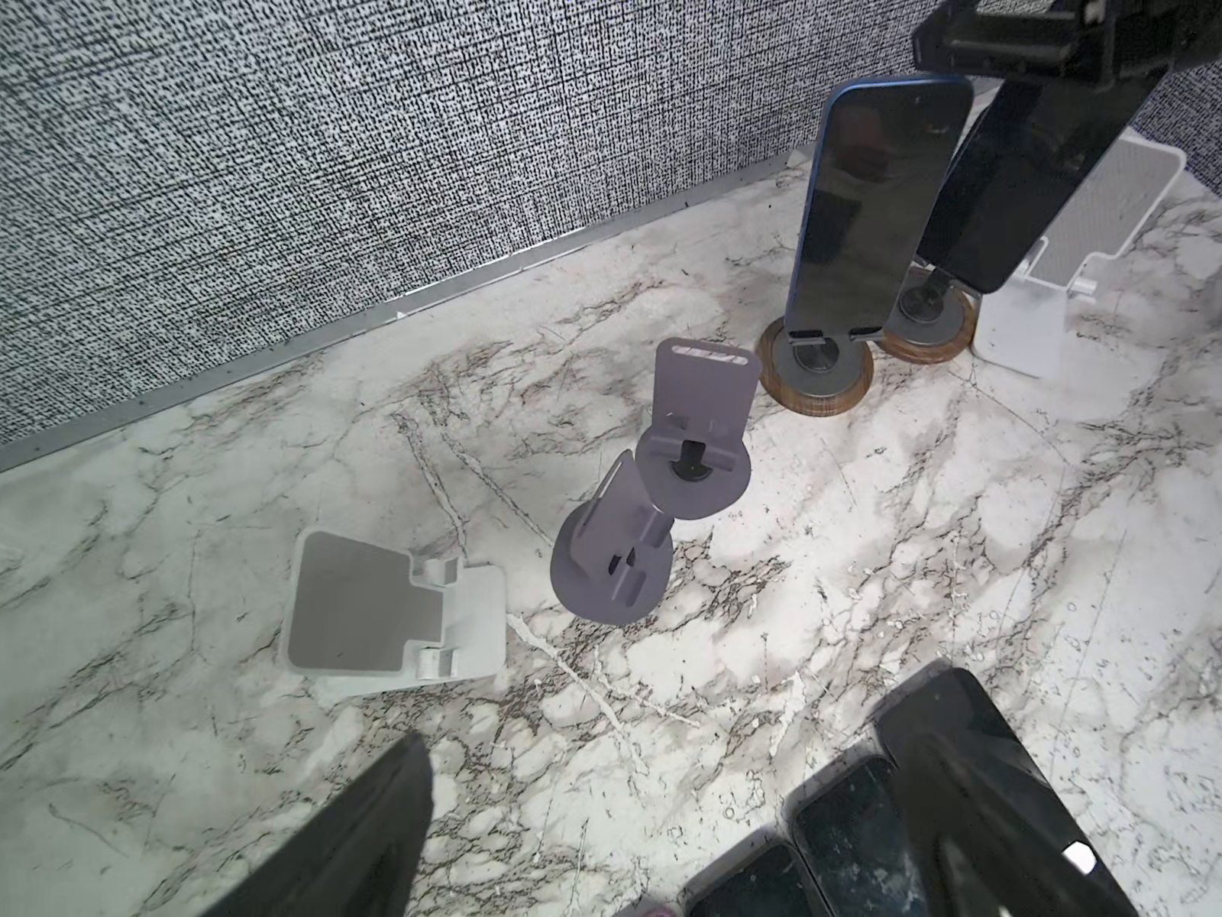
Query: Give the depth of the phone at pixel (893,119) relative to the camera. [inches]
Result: 9.8 in.
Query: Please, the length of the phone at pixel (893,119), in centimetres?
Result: 15.0 cm.
